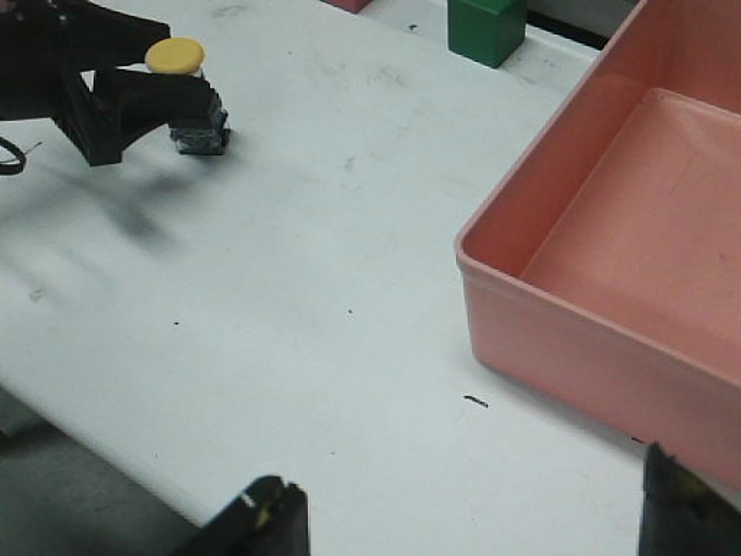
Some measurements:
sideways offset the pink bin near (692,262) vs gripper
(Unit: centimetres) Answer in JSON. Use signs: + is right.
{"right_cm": 15.1}
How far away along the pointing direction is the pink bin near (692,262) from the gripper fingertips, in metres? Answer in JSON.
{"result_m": 0.360}
